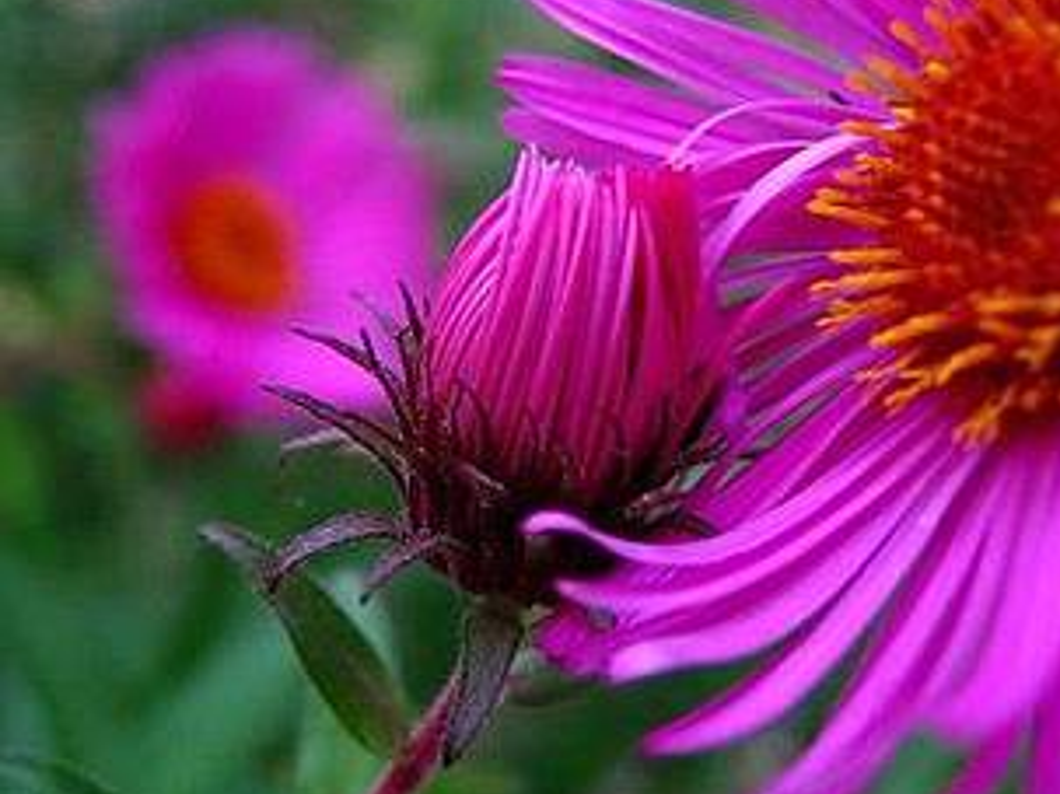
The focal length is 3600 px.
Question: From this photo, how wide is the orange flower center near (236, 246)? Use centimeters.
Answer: The orange flower center near (236, 246): about 1.4 cm.

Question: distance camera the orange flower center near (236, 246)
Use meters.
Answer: The camera is 0.358 m from the orange flower center near (236, 246).

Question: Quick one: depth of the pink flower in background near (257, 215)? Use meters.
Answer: 0.363 m or so.

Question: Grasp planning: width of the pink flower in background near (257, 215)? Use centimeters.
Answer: That'd be about 3.8 cm.

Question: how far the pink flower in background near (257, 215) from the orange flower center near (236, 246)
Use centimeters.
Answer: It's about 0.6 cm.

